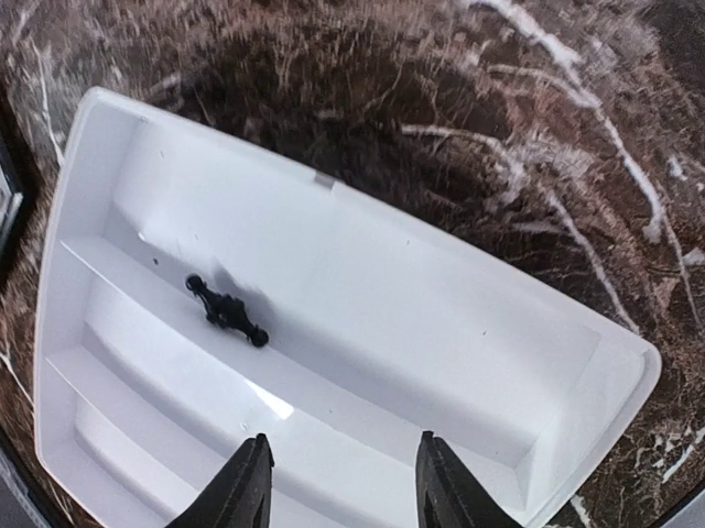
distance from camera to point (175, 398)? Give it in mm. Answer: 191 mm.
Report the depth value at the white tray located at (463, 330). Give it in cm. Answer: 14.9 cm.
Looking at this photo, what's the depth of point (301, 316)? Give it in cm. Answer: 16.6 cm.
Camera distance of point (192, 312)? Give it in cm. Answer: 16.9 cm.
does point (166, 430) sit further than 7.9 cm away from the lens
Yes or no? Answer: Yes.
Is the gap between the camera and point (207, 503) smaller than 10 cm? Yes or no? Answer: Yes.
